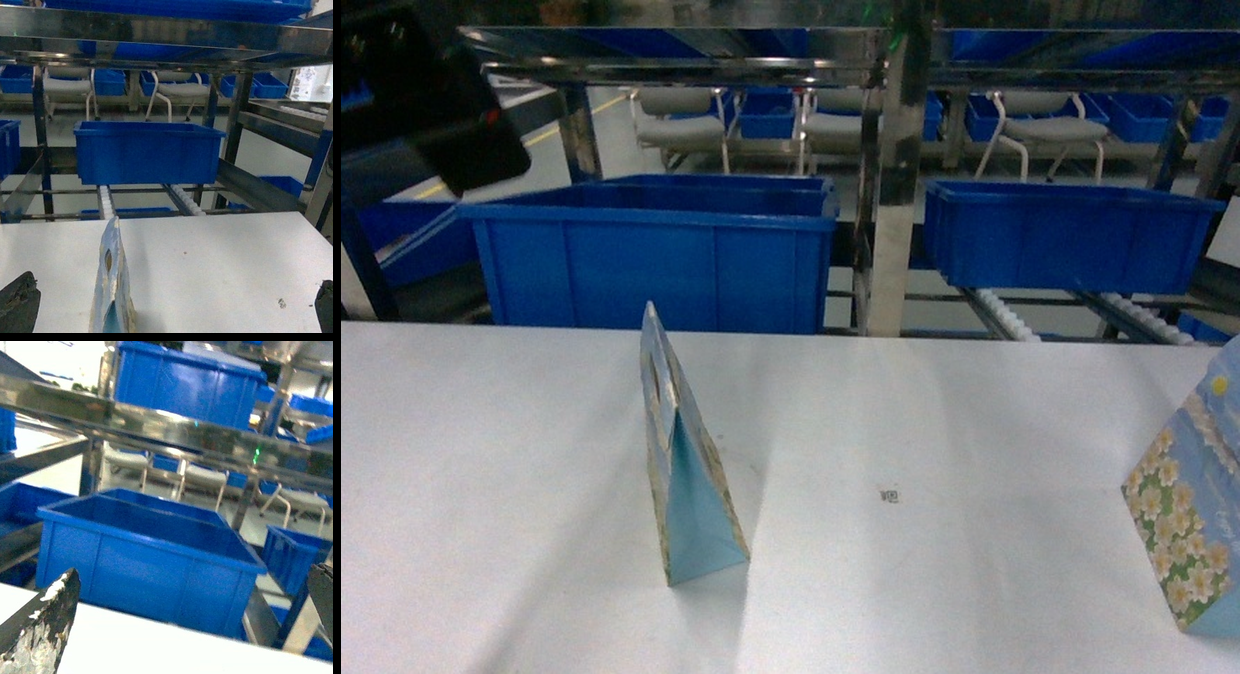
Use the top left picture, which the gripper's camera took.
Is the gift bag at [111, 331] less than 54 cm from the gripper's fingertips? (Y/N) Y.
